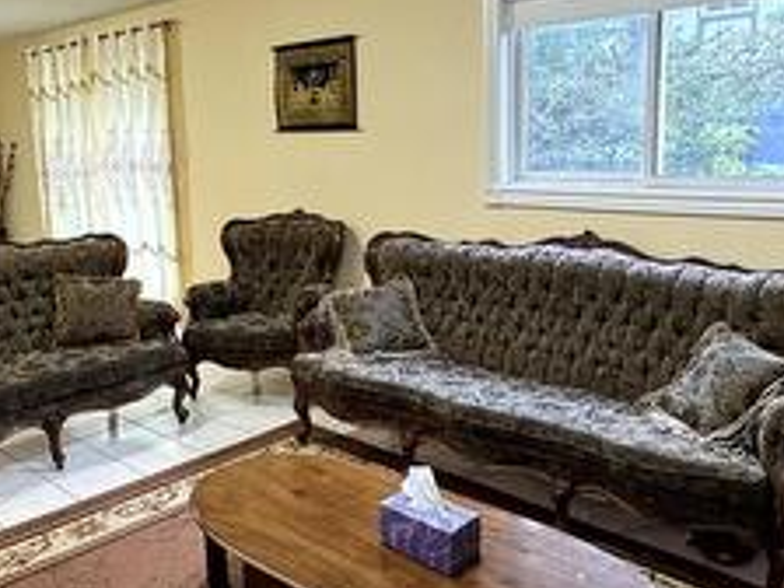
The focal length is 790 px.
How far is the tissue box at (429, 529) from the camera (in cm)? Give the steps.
Edge pixels: (380, 534), (480, 534)
Physical size ≈ 24.1 cm
Size in the image = 480 − 380 = 100 px
Depth = focal length × physical size / size in the image = 790 × 24.1 / 100 = 190.4 cm
